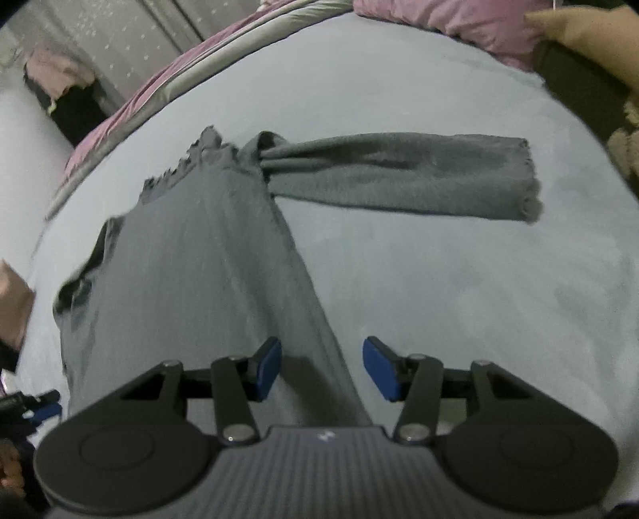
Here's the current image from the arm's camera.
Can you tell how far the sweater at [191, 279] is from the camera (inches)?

Estimated at 9.9 in.

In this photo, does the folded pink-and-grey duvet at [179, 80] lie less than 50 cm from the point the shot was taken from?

no

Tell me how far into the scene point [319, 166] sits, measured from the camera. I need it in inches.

I'd estimate 9.7 in.

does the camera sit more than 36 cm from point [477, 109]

no

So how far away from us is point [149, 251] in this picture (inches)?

It's 12.4 in away.

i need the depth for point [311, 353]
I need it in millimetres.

It's roughly 172 mm from the lens.

